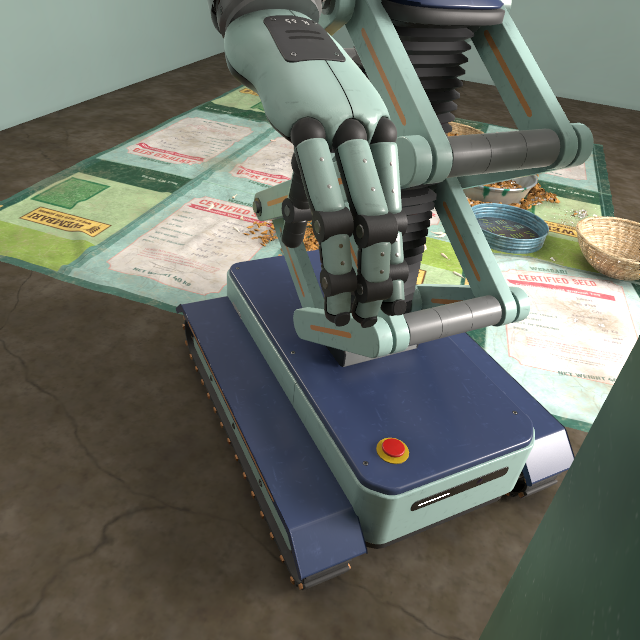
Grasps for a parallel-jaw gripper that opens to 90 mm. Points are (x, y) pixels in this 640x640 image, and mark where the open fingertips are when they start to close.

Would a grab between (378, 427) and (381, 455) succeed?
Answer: No

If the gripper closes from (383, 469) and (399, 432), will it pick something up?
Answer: Yes

